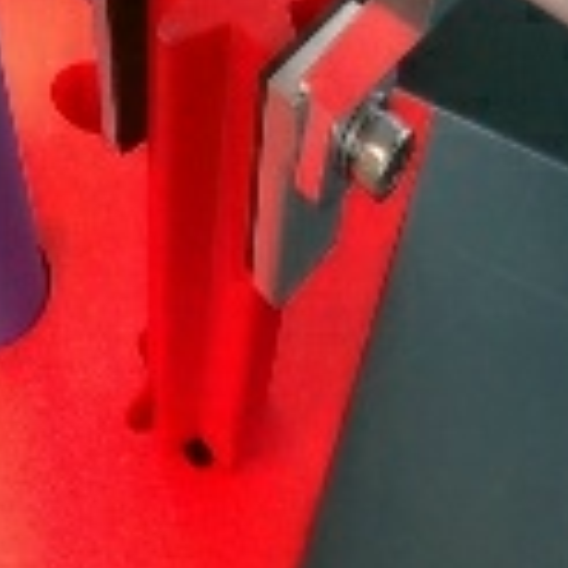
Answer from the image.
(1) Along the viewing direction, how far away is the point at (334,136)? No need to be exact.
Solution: approximately 4in
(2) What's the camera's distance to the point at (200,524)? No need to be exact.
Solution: approximately 7in
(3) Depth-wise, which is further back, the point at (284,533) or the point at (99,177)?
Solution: the point at (99,177)
